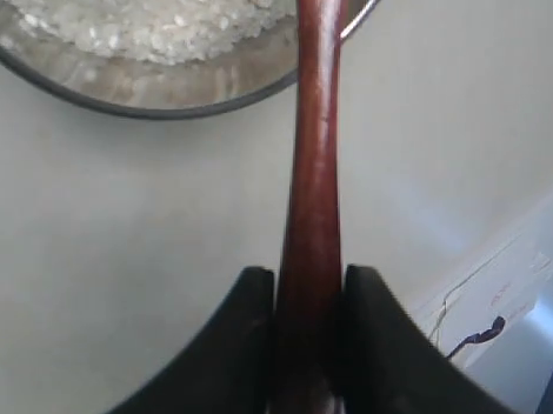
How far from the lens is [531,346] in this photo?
3.370 feet

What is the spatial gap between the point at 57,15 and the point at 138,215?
137 mm

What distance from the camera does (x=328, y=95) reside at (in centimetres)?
10.5

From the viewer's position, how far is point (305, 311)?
0.104m

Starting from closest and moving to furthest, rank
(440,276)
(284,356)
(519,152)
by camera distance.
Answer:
1. (284,356)
2. (519,152)
3. (440,276)

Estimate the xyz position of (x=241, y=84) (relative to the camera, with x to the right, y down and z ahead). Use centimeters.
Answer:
(-1.1, -3.8, 17.5)

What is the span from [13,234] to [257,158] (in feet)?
0.374

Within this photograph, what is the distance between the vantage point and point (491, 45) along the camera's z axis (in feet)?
1.148

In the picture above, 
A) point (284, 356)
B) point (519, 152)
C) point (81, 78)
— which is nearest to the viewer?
point (284, 356)

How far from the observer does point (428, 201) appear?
0.439 meters

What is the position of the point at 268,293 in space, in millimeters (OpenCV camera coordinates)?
(-1, 15, 105)

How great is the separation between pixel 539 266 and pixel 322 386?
71.0 centimetres

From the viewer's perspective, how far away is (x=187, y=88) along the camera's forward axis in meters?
0.170

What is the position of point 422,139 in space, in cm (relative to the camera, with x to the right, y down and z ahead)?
(9.7, -4.5, 37.7)

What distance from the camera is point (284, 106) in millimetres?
281

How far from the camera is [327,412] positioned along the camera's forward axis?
0.105 meters

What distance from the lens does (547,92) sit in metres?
0.437

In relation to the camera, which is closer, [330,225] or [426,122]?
[330,225]

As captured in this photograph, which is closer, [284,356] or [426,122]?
[284,356]

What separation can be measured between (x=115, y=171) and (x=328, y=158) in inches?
6.47

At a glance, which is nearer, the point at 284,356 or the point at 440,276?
the point at 284,356

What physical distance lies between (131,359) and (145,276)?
68 millimetres
